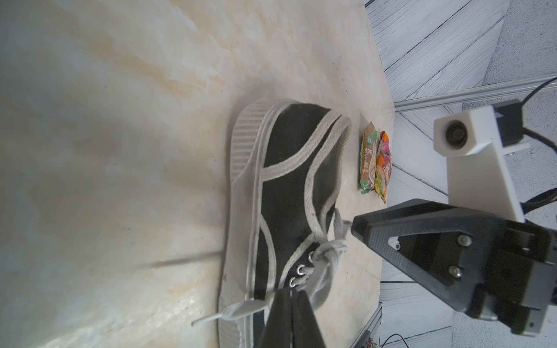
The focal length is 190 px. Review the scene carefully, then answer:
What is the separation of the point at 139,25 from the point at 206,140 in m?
0.066

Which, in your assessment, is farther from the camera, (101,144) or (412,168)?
(412,168)

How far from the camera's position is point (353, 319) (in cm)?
46.0

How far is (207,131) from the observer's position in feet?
0.464

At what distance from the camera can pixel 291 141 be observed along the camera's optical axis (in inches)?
4.81

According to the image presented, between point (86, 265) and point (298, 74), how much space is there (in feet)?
0.774

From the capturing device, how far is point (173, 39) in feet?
0.394

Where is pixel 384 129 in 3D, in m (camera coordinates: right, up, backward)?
(0.323, 0.167, -0.635)

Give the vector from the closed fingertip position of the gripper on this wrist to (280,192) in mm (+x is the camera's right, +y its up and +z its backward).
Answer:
(-3, 46, -25)

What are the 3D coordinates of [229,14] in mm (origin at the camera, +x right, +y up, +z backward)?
(-44, 123, -151)

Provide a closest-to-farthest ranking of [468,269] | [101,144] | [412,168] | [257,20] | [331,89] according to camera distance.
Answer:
[101,144]
[468,269]
[257,20]
[331,89]
[412,168]

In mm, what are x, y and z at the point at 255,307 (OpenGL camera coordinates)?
(-18, -69, -118)

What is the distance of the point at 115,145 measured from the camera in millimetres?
101

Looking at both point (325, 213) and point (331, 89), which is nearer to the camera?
point (325, 213)

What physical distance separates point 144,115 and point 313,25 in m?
0.241

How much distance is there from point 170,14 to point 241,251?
0.467ft

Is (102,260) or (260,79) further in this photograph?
(260,79)

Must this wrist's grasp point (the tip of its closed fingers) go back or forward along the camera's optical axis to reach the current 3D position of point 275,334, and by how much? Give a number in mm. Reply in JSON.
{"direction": "back", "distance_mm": 32}

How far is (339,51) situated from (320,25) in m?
0.071

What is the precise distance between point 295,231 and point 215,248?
70mm

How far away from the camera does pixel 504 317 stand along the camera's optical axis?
0.385 feet

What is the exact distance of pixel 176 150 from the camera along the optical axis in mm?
125

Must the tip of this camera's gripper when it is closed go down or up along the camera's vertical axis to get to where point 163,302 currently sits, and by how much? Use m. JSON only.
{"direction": "down", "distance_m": 0.020}

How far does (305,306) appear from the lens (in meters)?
0.078

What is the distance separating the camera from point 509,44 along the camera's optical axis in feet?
1.595

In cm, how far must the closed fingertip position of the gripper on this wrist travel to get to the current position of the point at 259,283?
2.9

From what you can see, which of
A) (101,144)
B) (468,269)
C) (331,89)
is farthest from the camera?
(331,89)
